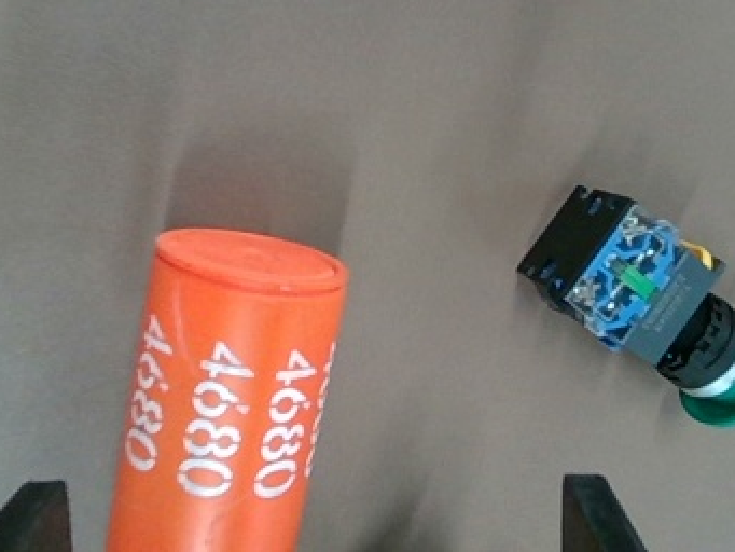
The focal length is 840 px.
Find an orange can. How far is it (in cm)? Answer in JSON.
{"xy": [244, 307], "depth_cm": 18.1}
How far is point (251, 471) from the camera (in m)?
0.188
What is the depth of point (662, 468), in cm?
27.8
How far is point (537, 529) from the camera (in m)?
0.266
